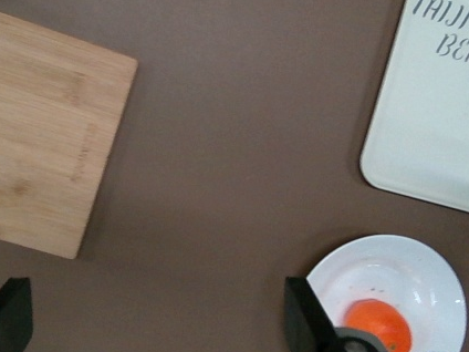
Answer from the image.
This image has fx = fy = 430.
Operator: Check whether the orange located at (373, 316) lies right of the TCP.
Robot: yep
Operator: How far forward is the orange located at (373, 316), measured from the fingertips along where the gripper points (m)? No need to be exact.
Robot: 0.32
